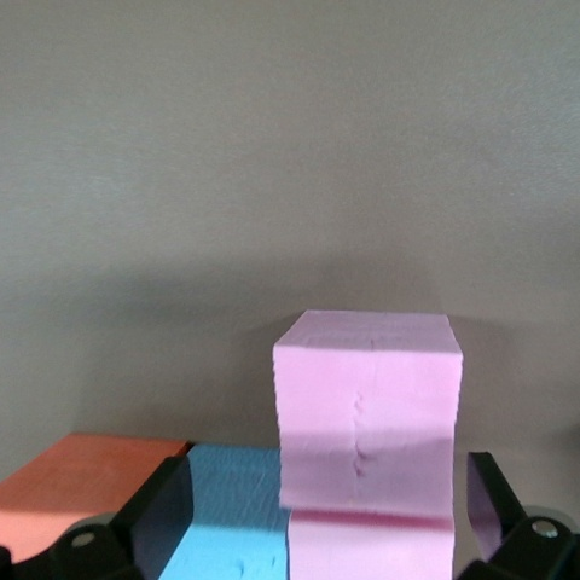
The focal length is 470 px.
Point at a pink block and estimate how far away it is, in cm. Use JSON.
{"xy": [366, 381], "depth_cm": 15.5}
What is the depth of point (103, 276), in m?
0.219
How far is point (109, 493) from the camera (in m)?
0.187
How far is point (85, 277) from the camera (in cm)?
22.0
